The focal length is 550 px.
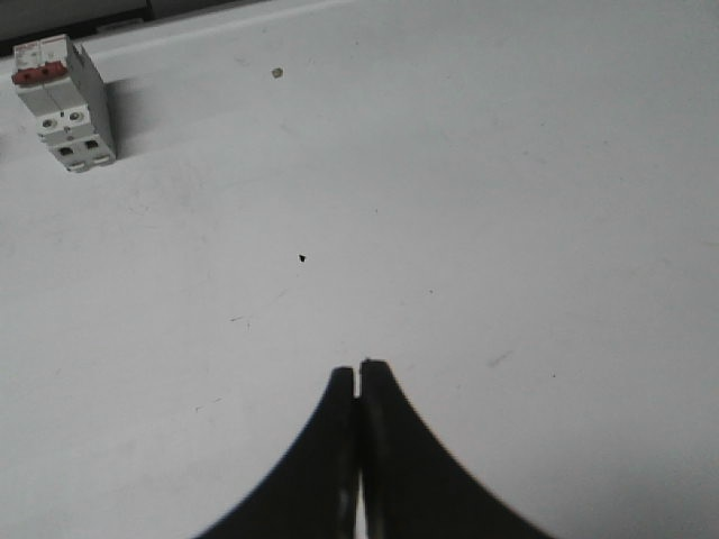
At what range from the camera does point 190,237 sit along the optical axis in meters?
0.377

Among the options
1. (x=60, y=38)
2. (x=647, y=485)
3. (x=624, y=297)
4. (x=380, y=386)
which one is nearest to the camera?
(x=380, y=386)

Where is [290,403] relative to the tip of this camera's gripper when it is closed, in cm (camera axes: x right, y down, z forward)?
(-4.1, 5.3, 20.4)

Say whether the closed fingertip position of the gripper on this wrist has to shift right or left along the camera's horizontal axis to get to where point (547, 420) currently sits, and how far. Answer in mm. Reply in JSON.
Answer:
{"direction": "right", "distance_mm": 104}

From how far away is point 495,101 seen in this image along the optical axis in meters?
0.423

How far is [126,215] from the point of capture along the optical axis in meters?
0.388

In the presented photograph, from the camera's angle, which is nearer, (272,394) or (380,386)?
(380,386)

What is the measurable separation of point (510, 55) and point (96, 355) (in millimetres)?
373

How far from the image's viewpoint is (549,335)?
332 millimetres

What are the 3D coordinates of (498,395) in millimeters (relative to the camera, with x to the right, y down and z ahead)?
(81, 79, 317)

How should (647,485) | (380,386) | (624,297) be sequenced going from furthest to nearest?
(624,297) > (647,485) > (380,386)

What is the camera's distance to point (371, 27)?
1.528 feet

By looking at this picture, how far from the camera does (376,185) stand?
391 mm

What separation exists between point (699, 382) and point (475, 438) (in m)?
0.131

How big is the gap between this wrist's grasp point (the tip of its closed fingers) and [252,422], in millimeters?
219

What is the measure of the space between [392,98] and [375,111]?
0.062ft

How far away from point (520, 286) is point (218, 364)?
0.193 metres

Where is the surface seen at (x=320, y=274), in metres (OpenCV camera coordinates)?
(-0.023, 0.012, 0.359)

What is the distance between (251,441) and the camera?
1.023 ft

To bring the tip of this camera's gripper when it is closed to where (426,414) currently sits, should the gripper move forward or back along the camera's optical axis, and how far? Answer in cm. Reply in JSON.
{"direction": "forward", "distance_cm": 19.7}

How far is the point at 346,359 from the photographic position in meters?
0.331

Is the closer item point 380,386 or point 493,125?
point 380,386

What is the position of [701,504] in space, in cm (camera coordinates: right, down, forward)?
(17.7, 12.7, 28.5)

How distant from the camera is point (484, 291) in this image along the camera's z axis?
0.348m

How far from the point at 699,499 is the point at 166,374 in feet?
0.979

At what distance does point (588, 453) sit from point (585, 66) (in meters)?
0.292

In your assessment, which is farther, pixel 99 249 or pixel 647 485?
pixel 99 249
